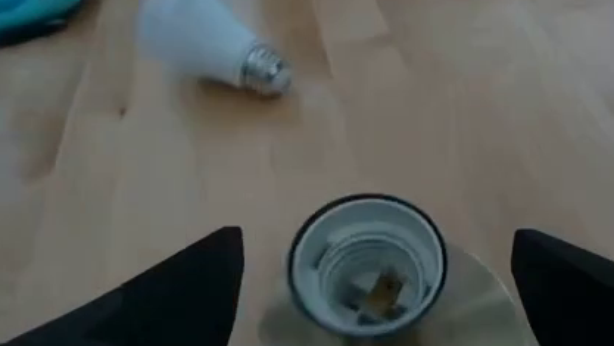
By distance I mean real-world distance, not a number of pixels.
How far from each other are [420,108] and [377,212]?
5.58 inches

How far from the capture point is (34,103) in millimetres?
336

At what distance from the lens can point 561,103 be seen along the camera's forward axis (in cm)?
24.2

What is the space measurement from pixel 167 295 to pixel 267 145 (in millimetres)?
195

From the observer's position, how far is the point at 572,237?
0.196m

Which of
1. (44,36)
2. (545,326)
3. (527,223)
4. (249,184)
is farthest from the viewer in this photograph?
(44,36)

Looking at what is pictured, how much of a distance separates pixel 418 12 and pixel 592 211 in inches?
6.90

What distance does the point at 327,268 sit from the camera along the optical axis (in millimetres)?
134

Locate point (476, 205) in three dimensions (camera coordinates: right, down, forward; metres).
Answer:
(0.077, 0.015, 0.215)

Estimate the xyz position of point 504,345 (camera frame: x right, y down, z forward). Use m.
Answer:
(0.073, 0.064, 0.175)

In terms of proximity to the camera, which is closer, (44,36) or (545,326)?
(545,326)

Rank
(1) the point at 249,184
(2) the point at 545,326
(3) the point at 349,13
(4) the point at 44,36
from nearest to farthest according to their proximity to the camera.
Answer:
(2) the point at 545,326
(1) the point at 249,184
(3) the point at 349,13
(4) the point at 44,36

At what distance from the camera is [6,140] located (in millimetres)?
315

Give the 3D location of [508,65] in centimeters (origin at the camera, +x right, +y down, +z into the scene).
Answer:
(11.5, -6.1, 26.7)

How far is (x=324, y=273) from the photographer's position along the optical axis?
0.438 feet

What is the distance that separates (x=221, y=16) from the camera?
11.30 inches

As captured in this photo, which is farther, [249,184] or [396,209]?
[249,184]

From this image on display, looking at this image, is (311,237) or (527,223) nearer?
(311,237)

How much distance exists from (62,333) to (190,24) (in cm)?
25.0

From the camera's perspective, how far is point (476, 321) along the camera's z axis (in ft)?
0.599

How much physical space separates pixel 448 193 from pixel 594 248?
0.209ft

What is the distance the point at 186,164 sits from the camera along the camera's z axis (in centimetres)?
26.8

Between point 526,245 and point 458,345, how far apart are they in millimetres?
95
